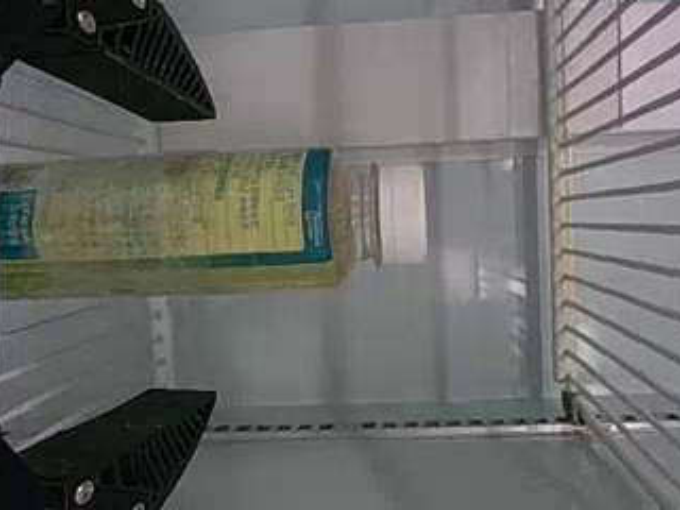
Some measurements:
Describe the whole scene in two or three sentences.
A clear plastic bottle with a yellow and teal label and a white cap extends in from the left side of the view, between two black gripper fingers. Around it are pale, glossy walls and a white wire rack on the right, which look like the inside of a refrigerator or display cooler.

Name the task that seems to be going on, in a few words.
Handling a bottle in a fridge

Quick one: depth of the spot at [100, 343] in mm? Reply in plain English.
The camera is separated from the spot at [100, 343] by 351 millimetres.

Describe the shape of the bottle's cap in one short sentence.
The cap is a short cylinder.

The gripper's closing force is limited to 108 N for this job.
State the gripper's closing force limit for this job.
108 N

